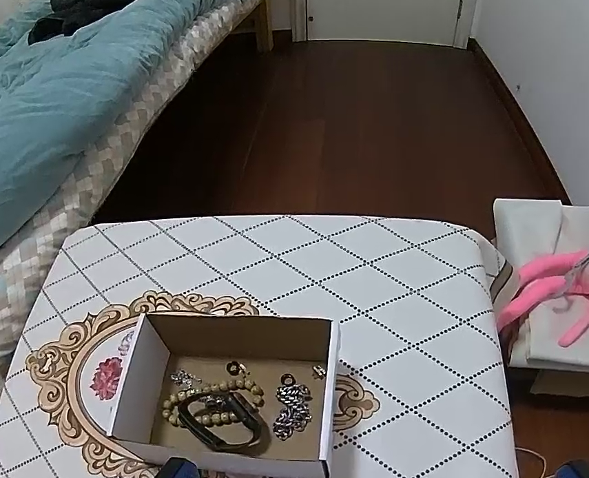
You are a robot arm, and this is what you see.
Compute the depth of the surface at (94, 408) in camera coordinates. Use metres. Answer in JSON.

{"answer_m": 0.387}

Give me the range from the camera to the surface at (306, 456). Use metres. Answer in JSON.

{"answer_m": 0.333}

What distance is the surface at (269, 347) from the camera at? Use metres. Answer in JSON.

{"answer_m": 0.387}

